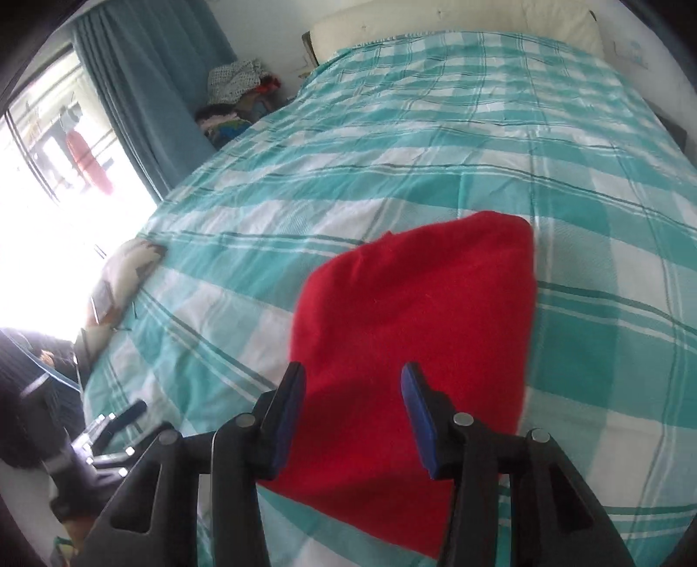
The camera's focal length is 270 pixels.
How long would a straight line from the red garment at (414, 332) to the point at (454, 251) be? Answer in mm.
77 mm
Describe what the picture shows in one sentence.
A robot gripper's dark fingers reach toward a red cloth lying on a bed with a teal and white checked cover, with a bright window and a blue curtain to the left.
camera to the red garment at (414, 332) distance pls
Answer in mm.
Roughly 180 mm.
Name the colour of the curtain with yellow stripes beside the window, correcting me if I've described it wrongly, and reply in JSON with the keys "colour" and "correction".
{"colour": "blue", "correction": "The curtain beside the window is plain, with no yellow stripes."}
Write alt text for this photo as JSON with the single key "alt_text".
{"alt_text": "Gripper fingers in front of a red cloth on a bed with a green and white checked bedspread, next to a bright window."}
